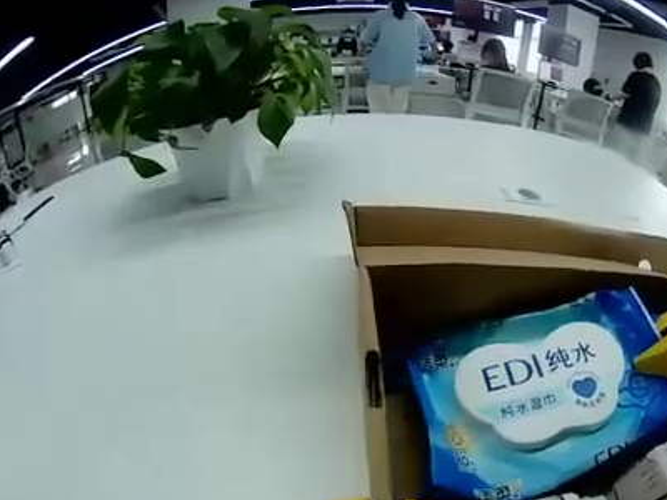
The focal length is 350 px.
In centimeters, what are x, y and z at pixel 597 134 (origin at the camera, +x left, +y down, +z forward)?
(-227.1, -124.5, 243.6)

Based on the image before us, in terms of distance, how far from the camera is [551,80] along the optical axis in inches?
110.35

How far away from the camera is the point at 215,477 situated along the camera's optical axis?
0.180 meters

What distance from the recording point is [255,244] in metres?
0.402

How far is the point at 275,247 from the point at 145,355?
0.182m

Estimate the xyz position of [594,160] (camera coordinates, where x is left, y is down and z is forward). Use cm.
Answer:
(-70.0, -30.5, 77.5)

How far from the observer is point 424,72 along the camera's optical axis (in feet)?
8.823

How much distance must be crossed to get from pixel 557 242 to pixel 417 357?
0.252 metres

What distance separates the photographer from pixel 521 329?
19.3 centimetres

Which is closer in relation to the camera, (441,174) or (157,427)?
(157,427)

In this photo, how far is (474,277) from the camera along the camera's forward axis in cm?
19.7

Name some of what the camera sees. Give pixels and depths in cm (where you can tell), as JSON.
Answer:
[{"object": "cardboard shoe box", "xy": [376, 322]}, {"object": "white counter", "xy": [105, 372], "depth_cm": 25.9}, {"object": "potted plant", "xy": [219, 92], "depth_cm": 39.9}]

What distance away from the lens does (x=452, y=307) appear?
20.8 centimetres

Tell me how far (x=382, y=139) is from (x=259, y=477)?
706 mm

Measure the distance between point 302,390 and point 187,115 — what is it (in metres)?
0.364

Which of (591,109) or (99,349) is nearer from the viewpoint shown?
(99,349)

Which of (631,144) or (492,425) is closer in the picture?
(492,425)

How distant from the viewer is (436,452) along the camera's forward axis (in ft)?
0.492
